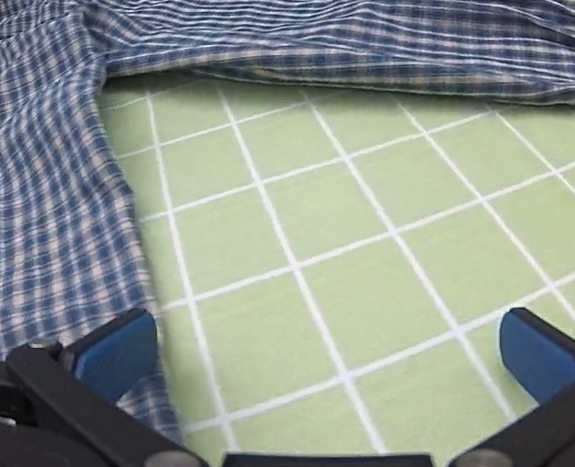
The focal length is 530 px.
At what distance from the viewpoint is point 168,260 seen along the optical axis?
0.636 ft

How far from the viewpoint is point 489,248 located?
0.179 metres

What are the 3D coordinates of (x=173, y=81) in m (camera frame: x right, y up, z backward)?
(-0.063, 0.082, -0.280)

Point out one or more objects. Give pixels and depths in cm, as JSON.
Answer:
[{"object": "sheet", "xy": [464, 221], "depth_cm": 18.8}]

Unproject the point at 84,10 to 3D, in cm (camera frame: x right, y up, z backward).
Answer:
(-12.2, 12.8, -27.9)

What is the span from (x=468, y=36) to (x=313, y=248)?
0.166 m

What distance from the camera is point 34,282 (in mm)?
187

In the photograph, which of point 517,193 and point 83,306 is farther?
point 517,193

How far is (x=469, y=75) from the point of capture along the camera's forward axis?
220 mm

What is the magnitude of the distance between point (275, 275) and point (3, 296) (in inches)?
4.10

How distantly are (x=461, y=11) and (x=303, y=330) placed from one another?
0.671ft

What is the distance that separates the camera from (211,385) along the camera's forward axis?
0.158 metres

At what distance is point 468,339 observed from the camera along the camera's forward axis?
0.156 meters

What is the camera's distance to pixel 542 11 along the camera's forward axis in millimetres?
266

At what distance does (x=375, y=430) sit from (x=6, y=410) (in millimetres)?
98

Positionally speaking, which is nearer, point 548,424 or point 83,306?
point 548,424

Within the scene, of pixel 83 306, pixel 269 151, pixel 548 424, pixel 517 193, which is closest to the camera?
pixel 548 424

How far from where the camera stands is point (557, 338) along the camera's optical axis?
10.0 centimetres
